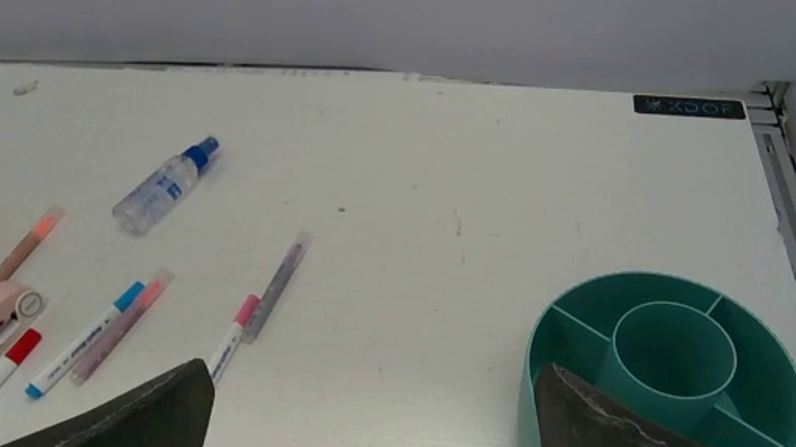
Could you work out how far sideways the hand needs to shift to line up with the red-capped marker at (x=3, y=366), in cm?
left: 30.7
Advance the TCP 10cm along its approach direction: would it remain short of the blue-capped pen? (yes/no)
yes
Is the blue-capped pen right of the gripper or left of it?
left
Project the fingertip-to-red-capped marker at (x=3, y=366) vector onto the approach axis: how long is it, in cm?
18.3
